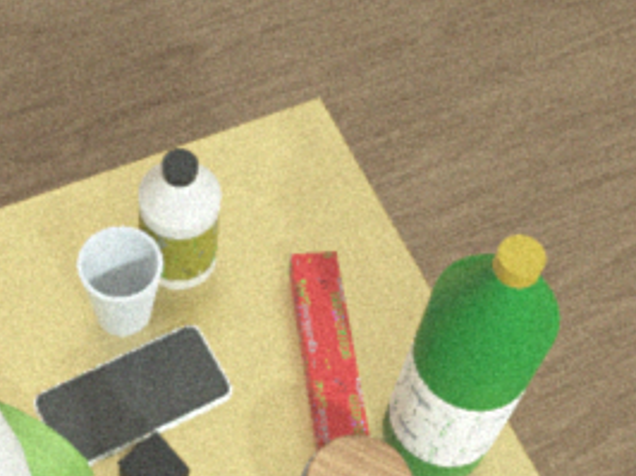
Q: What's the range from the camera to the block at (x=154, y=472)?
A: 102.7 cm
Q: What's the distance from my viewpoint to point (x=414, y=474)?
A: 109.1 cm
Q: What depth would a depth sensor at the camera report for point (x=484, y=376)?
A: 90.4 cm
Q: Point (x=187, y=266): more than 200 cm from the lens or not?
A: No
